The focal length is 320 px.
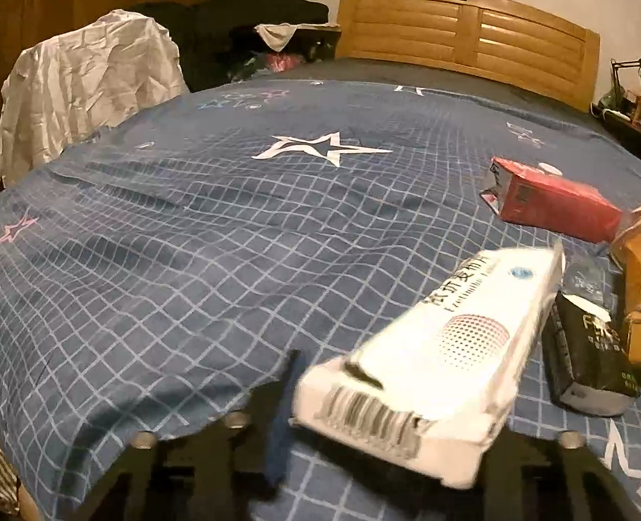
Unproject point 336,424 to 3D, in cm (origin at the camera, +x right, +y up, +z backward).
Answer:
(0.3, -4.2, -7.4)

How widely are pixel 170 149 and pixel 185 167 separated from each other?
92 millimetres

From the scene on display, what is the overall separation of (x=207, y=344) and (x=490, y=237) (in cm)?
18.3

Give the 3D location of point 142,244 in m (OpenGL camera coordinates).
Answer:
(-0.121, 0.013, -0.189)

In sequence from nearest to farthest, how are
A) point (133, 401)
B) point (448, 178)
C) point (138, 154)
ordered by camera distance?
point (133, 401) < point (448, 178) < point (138, 154)

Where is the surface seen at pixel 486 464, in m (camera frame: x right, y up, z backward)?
(0.039, -0.049, -0.056)

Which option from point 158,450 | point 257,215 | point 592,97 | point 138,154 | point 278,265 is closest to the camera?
point 158,450

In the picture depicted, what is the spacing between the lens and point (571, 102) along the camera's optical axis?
3.729ft

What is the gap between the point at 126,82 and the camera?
0.85 m

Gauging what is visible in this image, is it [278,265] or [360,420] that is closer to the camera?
[360,420]

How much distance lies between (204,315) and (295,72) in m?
1.27

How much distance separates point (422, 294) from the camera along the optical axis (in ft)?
0.48

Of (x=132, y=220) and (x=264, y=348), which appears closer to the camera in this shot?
(x=264, y=348)

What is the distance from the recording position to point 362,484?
0.260ft

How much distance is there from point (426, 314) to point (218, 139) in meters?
0.36

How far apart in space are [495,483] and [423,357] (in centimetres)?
3.9

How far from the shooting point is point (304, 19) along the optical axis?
142.2 centimetres

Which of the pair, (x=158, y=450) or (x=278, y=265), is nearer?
(x=158, y=450)

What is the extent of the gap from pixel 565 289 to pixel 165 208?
0.965 feet

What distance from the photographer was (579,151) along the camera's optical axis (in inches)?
17.64

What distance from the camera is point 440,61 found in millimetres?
1391

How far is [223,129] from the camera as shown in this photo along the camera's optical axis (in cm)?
40.7

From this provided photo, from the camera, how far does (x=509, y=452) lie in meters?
0.06
